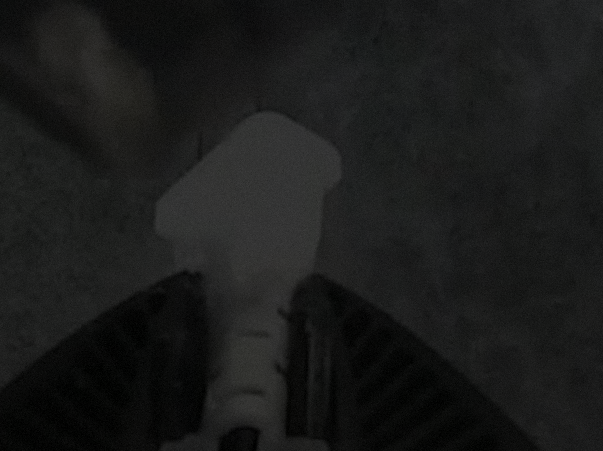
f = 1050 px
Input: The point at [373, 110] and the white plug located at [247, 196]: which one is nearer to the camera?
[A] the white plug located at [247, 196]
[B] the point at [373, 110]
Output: A
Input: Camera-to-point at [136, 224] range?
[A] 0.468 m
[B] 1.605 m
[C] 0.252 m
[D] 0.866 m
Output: C
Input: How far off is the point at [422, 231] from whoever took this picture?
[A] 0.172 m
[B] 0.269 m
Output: B
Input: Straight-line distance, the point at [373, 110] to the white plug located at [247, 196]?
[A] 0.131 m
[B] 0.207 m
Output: A
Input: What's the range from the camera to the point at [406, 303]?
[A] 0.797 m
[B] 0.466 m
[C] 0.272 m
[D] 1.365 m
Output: C
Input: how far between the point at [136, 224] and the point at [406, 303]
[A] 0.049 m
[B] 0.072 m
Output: B
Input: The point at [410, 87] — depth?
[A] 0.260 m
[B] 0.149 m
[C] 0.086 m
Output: A
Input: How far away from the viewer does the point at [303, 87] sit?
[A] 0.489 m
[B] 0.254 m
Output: B
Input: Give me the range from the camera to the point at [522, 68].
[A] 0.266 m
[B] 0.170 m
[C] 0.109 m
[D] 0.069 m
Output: A
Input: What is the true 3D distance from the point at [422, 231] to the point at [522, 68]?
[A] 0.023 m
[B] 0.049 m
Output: B
